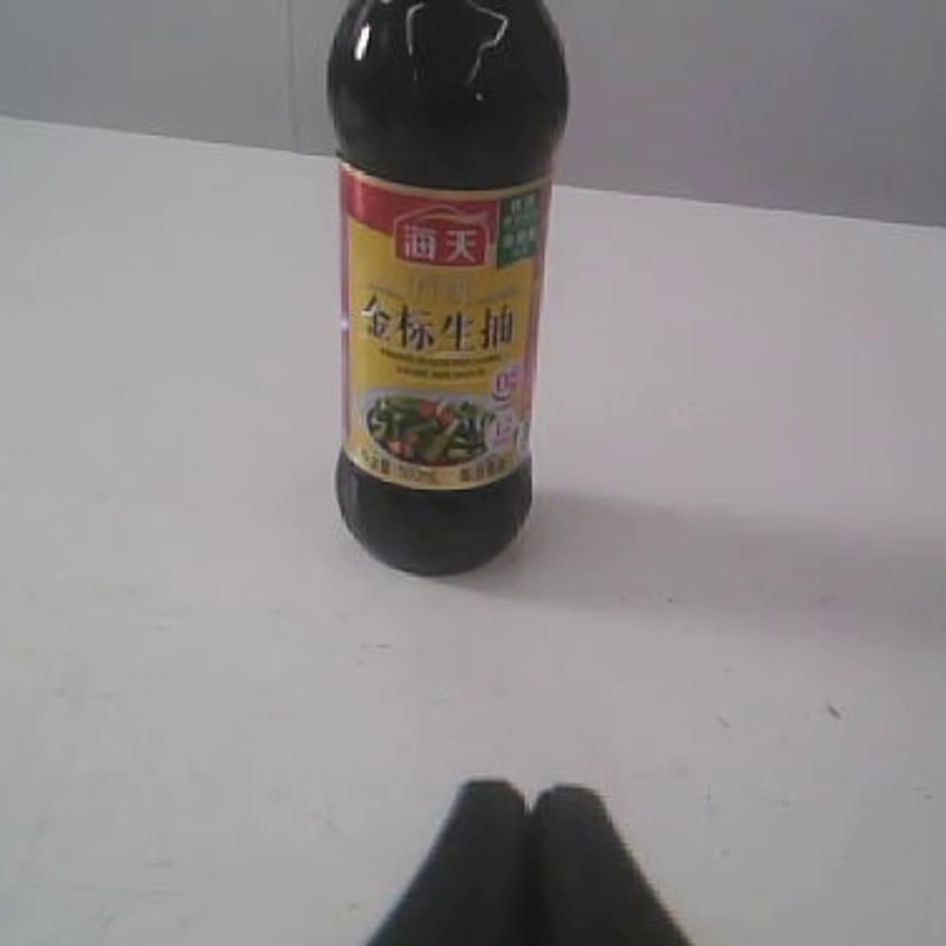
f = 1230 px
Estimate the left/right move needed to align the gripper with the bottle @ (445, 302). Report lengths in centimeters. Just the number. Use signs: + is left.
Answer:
2.0
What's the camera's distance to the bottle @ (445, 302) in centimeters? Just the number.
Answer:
34.0
